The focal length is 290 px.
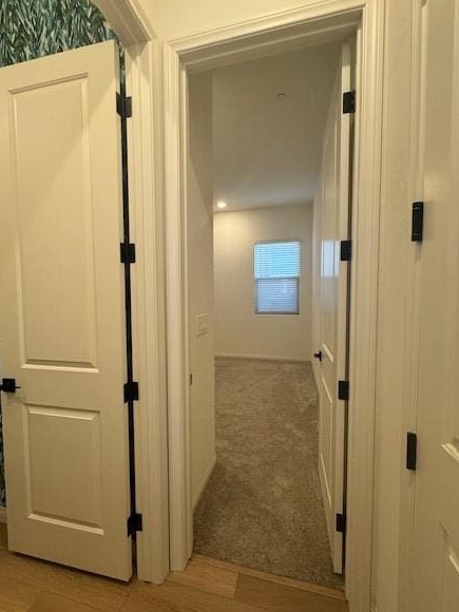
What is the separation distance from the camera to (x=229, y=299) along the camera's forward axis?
5837 millimetres

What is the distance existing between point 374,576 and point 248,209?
530cm

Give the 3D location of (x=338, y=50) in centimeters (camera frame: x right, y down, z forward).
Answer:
(69, -164, 184)

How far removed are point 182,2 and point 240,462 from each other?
2837 mm

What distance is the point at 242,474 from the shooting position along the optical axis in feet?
7.15

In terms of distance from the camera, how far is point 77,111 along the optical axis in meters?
1.24

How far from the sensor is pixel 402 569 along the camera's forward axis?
916 mm

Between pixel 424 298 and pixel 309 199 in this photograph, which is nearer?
pixel 424 298

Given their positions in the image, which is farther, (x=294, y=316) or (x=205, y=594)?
(x=294, y=316)

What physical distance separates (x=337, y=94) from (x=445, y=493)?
1723 mm

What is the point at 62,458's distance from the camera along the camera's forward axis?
1.36 m

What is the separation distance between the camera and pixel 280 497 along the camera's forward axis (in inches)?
76.4

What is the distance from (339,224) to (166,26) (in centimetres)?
118

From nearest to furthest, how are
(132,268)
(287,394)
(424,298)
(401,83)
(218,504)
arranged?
(424,298), (401,83), (132,268), (218,504), (287,394)

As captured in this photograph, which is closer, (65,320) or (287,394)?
(65,320)

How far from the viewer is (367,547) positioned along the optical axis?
1196 mm

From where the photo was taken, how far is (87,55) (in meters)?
1.21

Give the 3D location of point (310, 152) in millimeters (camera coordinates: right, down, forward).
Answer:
(923, -1748, 3282)

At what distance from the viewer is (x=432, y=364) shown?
0.76m

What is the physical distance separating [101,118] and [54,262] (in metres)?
0.66

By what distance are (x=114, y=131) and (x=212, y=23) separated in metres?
0.63

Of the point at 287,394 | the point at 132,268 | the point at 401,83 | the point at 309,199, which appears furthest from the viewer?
the point at 309,199

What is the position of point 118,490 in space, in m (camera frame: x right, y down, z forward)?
(-0.51, 0.84, 1.30)
